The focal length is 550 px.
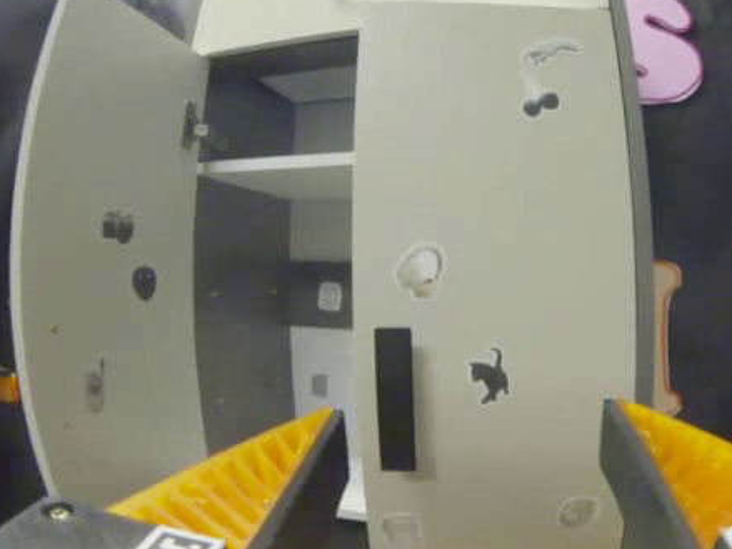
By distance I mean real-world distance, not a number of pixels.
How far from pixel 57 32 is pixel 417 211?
394 millimetres

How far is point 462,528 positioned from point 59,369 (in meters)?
0.418

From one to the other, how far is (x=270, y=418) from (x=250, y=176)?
0.418 metres

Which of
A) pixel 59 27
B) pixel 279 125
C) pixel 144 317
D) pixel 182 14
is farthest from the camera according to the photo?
pixel 182 14

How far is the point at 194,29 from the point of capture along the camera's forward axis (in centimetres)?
61.7

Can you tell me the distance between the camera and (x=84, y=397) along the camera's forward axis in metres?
0.444

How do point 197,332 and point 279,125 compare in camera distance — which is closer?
point 197,332

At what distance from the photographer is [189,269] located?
2.007ft

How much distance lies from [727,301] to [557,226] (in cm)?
50.6

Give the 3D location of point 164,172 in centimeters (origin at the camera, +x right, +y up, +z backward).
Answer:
(-22.9, 11.9, -55.8)

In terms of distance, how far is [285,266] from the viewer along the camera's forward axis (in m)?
0.850

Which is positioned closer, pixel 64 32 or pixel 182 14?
pixel 64 32

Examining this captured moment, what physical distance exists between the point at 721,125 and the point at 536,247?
0.555 metres

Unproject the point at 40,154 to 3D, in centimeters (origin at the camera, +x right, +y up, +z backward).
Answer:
(-28.7, 10.0, -39.1)

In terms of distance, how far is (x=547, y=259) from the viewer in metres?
0.468

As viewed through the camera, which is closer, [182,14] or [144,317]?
[144,317]

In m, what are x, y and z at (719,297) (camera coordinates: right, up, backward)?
(0.571, -0.066, -0.739)

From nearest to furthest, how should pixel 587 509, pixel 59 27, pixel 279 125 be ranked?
1. pixel 59 27
2. pixel 587 509
3. pixel 279 125

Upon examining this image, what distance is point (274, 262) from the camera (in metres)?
0.820

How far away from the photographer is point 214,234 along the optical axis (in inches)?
26.30

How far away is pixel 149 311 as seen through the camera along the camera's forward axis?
21.41 inches

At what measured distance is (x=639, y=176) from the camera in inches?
17.37

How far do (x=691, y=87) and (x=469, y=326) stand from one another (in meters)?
0.646
